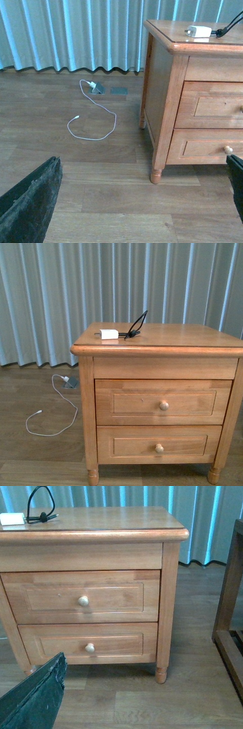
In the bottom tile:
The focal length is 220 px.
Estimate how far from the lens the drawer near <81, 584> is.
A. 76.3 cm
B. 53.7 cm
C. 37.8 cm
B
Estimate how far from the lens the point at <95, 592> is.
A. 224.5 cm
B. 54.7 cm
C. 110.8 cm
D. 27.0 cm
B
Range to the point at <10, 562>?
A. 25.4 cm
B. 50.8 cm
B
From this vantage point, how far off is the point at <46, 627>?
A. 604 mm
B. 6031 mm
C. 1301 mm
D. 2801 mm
A
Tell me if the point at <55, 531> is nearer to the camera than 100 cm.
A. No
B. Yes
B
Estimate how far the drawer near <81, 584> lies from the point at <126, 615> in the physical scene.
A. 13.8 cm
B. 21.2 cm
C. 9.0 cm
A
